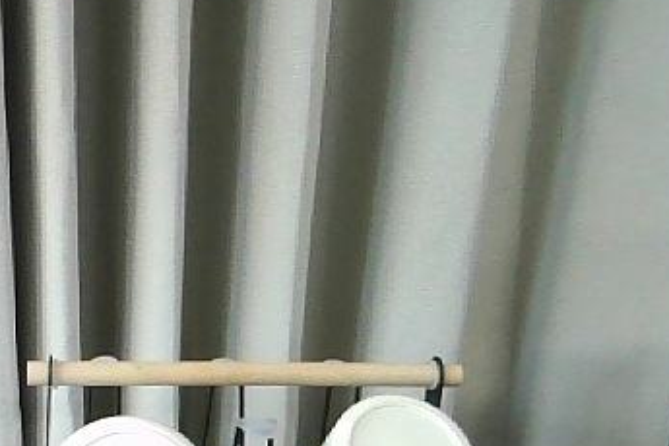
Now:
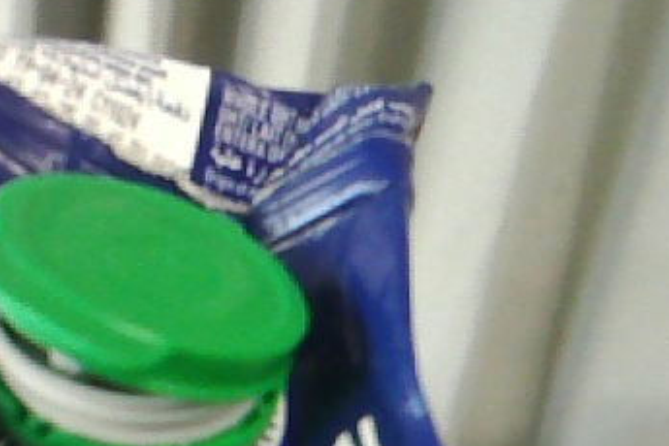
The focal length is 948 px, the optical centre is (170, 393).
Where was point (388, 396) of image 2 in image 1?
moved
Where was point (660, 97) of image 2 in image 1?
[586, 105]
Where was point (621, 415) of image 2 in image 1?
[582, 367]
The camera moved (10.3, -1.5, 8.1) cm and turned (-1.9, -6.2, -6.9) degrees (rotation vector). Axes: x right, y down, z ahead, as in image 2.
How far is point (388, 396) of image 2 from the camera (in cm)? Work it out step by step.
In image 1: it moved, so can't triangulate
Depth ~ 7.6 cm
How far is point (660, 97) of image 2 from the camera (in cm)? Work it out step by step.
In image 1: (586, 105)
Lens distortion: small
Corrected for the turn = (586, 105) rotated by (1.9, 6.2, 6.9) degrees = (757, 115)
Shift in x = 757 - 660 = 97 px
Pixels from centre = 757 - 170 = 587 px
Depth = (focal length * move right - pixels from centre * move ahead) / shift = (948 * 10.3 - 587 * 8.1) / 97 = (9764.4 - 4754.7) / 97 = 5009.7 / 97 = 51.6 cm
